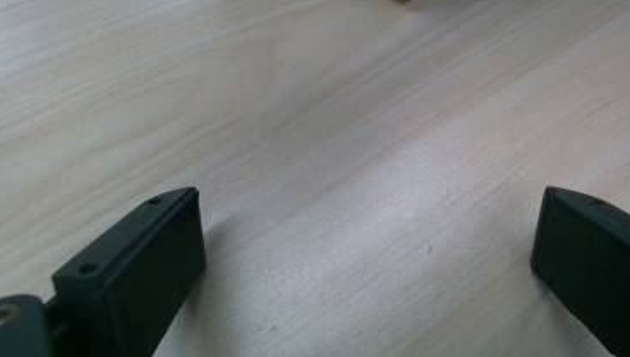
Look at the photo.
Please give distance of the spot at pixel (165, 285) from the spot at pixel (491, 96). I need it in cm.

11.7 cm.

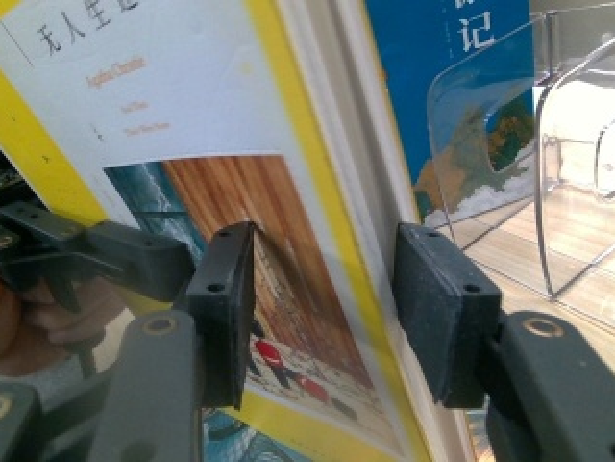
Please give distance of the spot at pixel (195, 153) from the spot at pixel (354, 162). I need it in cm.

5.5 cm.

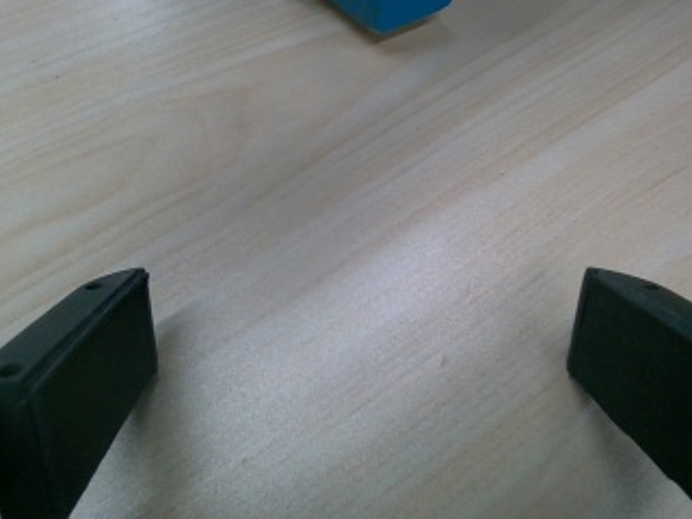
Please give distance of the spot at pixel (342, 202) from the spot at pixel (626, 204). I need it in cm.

7.5 cm.

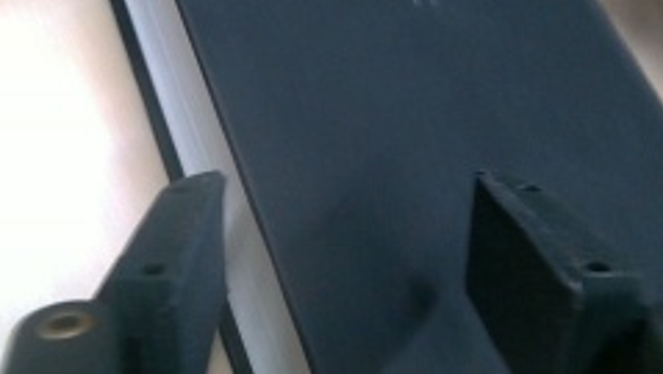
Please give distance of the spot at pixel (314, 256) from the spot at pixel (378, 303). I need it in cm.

1.7 cm.

